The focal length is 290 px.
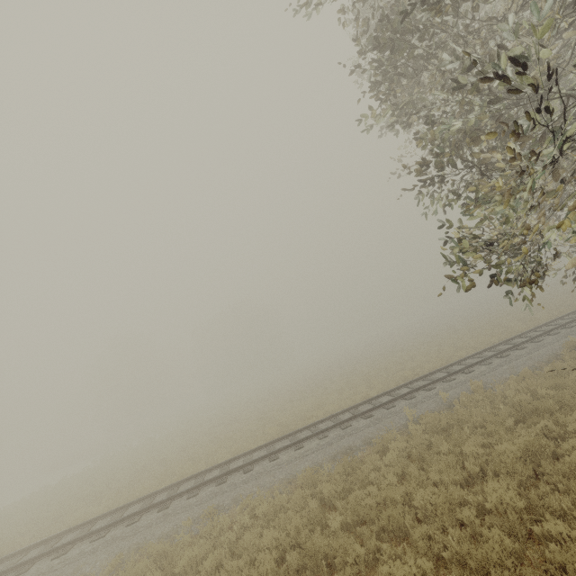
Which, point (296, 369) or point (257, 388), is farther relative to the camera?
point (296, 369)

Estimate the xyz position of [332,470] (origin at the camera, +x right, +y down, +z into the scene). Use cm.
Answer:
(153, 626, 989)

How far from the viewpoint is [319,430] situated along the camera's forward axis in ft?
40.3

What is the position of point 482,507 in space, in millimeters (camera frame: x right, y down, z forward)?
(4075, 4583, 6023)

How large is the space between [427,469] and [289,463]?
5226 millimetres

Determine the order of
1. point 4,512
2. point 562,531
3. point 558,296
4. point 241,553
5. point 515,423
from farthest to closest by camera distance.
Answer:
point 558,296, point 4,512, point 515,423, point 241,553, point 562,531

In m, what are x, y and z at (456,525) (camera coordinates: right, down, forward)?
(3.42, 4.81, 5.84)

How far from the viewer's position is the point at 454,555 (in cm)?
481

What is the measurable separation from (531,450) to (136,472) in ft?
72.9

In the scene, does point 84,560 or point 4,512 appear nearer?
point 84,560

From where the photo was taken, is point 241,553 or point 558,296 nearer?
point 241,553

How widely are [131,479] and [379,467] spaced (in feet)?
54.5

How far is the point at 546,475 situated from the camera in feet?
20.7

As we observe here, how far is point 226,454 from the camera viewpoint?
16422mm

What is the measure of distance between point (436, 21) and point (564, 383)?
1100 centimetres

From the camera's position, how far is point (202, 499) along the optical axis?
410 inches

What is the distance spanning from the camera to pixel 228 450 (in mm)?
17172

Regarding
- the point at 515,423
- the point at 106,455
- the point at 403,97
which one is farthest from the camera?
the point at 106,455
